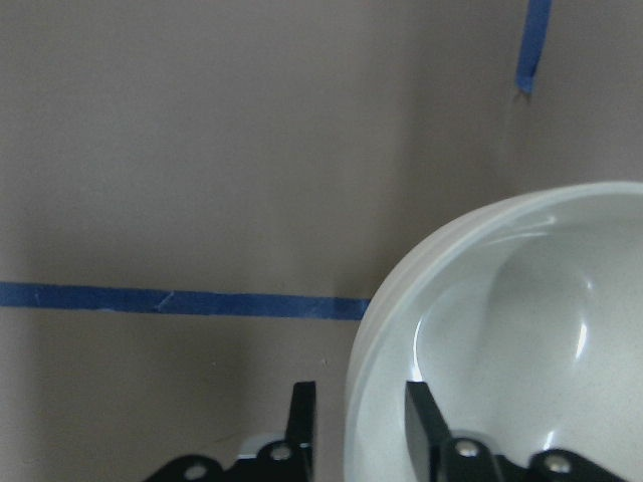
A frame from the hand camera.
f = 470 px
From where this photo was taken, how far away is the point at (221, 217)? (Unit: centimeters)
18.4
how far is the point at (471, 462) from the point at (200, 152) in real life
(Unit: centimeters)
13.7
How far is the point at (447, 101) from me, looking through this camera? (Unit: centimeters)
18.6
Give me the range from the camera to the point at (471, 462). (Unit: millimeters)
107
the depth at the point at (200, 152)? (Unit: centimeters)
17.8
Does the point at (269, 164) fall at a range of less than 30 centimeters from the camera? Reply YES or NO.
YES
